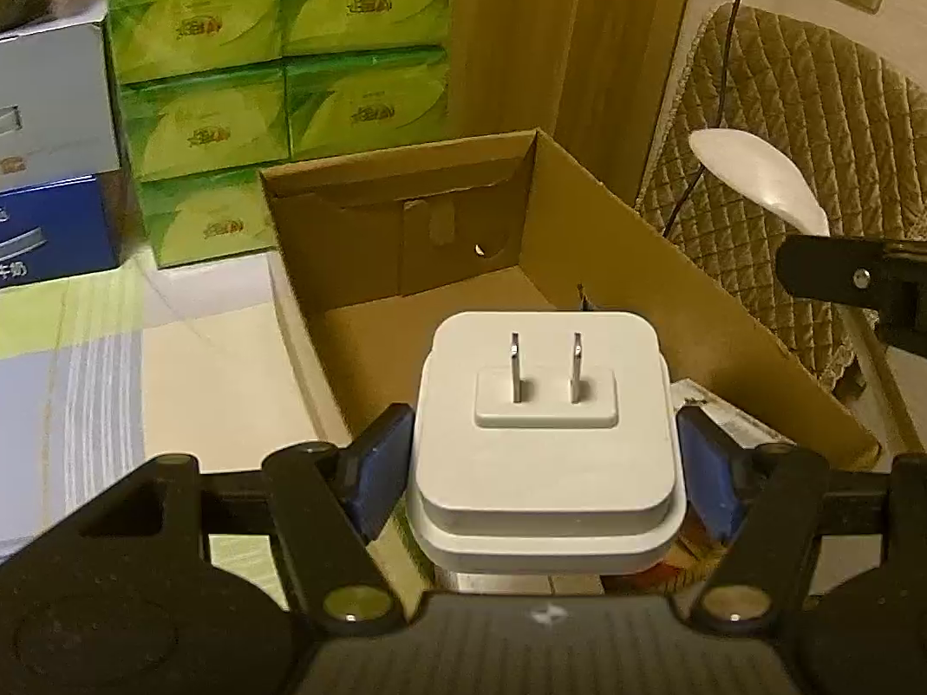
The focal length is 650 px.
Which is further off, the spoon @ [738, 159] or the white square plug adapter @ [545, 437]?
The spoon sits farther back.

Find the true width of the white square plug adapter @ [545, 437]. In m, please.
Best guess: 0.054m.

What's the distance between the cardboard box @ [1, 113] and the white square plug adapter @ [545, 437]? In m, please.
About 0.480m apart.

Give me the depth of the cardboard box @ [1, 113]. In m, please.
Its depth is about 0.341m.

